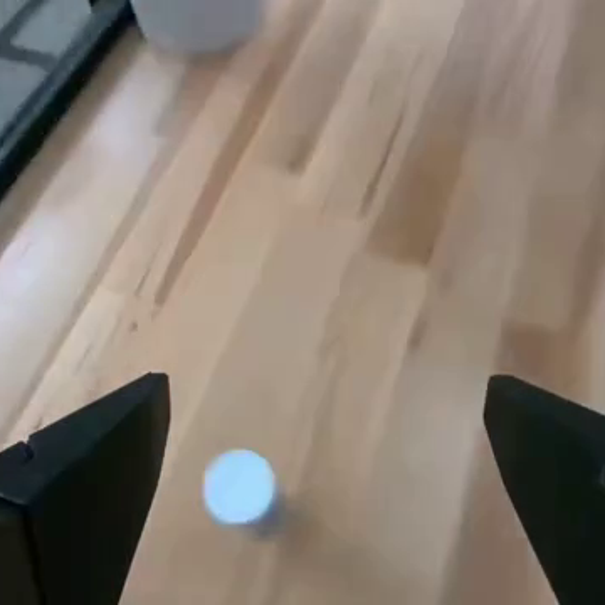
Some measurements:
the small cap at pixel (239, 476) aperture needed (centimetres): 3
